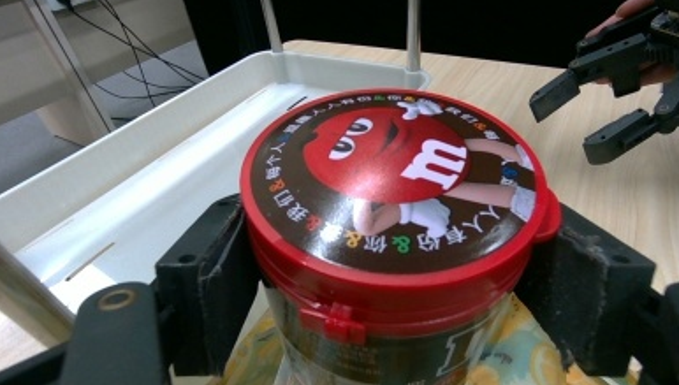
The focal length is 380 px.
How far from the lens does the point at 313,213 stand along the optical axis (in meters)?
0.072

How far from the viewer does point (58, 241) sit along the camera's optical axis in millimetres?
291

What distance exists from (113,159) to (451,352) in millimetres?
336

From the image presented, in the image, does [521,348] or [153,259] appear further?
[153,259]

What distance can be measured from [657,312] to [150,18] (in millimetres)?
1884

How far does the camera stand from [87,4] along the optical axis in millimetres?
1382

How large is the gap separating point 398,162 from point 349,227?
0.020m

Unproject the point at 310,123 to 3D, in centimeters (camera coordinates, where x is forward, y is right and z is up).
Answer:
(9.3, -0.7, 1.7)

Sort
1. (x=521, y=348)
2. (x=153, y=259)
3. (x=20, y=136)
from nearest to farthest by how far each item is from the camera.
(x=521, y=348) < (x=153, y=259) < (x=20, y=136)

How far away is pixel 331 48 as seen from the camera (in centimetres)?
60.8

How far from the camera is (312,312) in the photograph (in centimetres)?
6.9

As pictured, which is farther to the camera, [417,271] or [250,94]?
[250,94]

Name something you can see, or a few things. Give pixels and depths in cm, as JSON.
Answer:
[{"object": "red-lidded candy jar", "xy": [393, 206], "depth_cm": 7.1}]

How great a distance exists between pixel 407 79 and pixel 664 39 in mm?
187

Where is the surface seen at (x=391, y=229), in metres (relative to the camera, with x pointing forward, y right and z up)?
(0.068, 0.009, -0.007)

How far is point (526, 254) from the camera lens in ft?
0.232

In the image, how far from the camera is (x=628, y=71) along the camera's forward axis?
280 millimetres

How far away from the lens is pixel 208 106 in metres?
0.393
